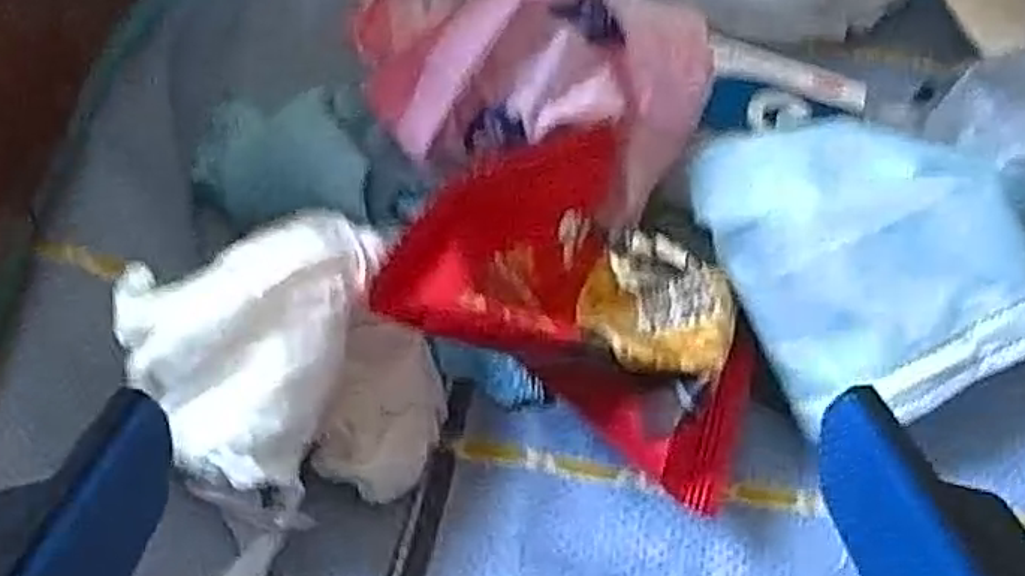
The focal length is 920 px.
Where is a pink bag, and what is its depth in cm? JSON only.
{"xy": [482, 47], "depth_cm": 19.0}
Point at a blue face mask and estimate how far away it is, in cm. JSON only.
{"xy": [882, 262], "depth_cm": 17.7}
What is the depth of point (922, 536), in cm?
8.4
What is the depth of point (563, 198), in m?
0.193
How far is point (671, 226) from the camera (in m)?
0.233
